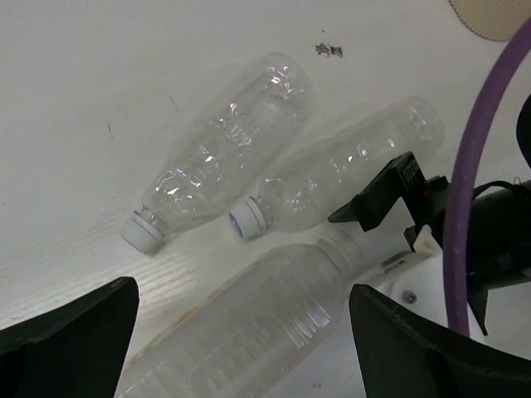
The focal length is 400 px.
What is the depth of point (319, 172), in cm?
38.9
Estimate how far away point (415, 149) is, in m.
0.411
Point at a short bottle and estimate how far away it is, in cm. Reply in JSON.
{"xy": [227, 146], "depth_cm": 36.9}
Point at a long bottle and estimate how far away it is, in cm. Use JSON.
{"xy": [193, 381], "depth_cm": 26.8}
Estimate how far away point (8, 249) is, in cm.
33.1
